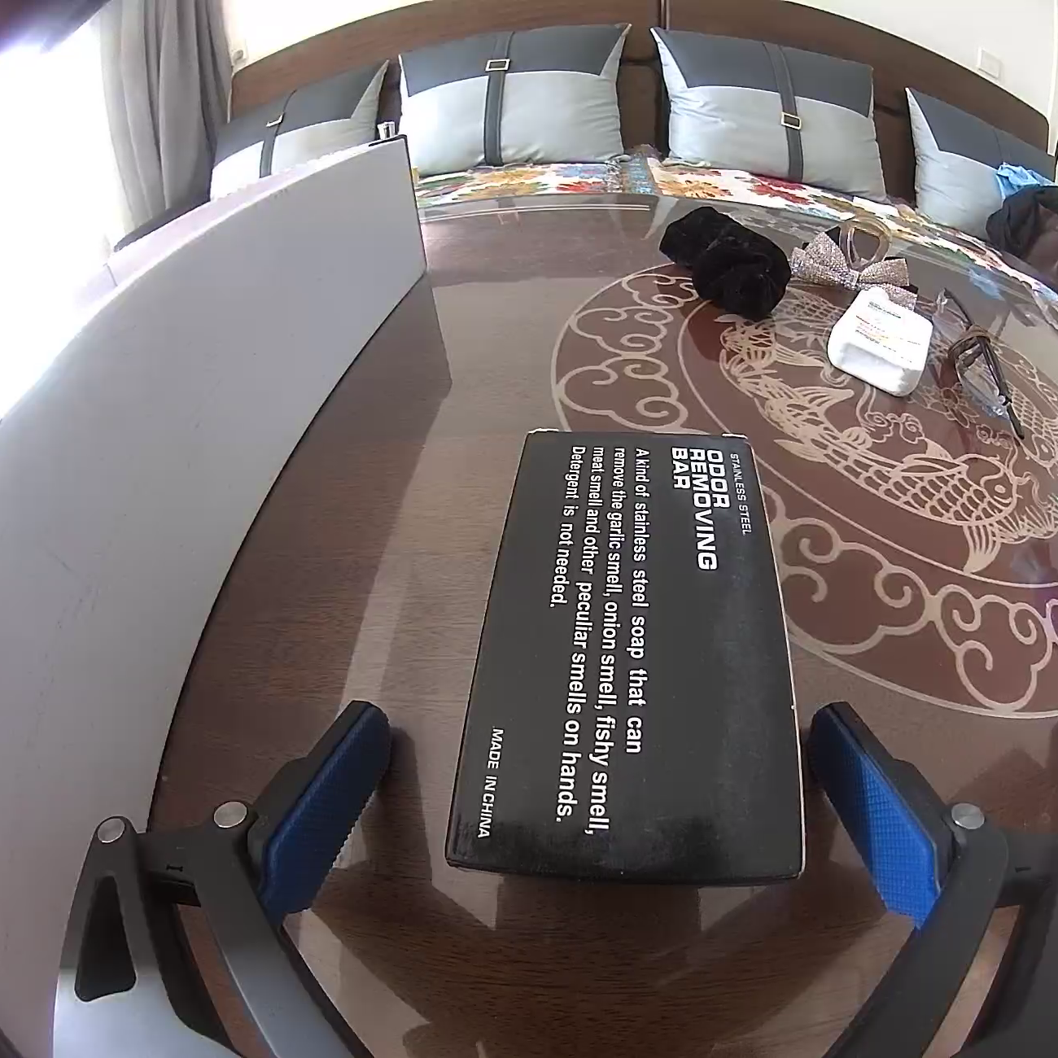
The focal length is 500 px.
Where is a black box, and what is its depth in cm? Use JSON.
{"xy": [632, 725], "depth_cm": 7.9}
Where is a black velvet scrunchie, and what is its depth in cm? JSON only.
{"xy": [741, 269], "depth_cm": 21.2}
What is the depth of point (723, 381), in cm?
19.4
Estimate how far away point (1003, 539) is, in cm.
14.6
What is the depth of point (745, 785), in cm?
7.2
